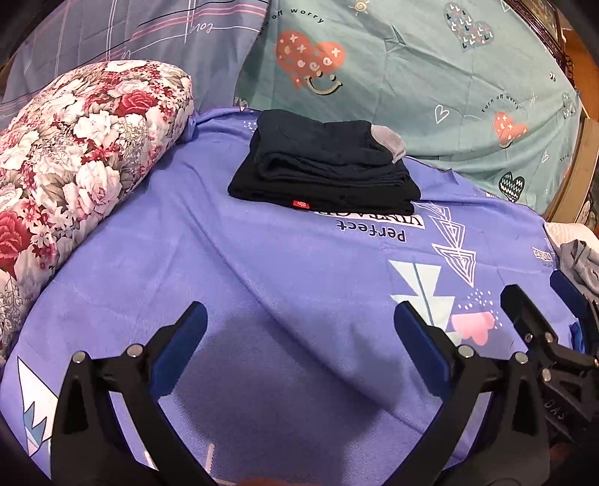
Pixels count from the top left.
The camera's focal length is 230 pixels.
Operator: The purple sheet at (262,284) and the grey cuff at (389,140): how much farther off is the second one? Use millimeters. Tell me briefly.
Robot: Estimated 100 millimetres.
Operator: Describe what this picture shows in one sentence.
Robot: A stack of dark folded clothes sits on a purple patterned sheet, with a floral pillow or cushion on the left, a light green heart-patterned fabric behind, and black gripper jaws in the foreground.
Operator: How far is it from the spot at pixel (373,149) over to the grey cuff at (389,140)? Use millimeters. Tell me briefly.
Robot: It's about 40 millimetres.
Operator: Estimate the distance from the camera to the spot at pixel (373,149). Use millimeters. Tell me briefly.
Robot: Estimated at 300 millimetres.
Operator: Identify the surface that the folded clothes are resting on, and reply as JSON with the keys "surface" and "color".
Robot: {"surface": "patterned fabric sheet", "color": "purple"}
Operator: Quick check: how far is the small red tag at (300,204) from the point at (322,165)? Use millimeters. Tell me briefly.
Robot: ~57 millimetres
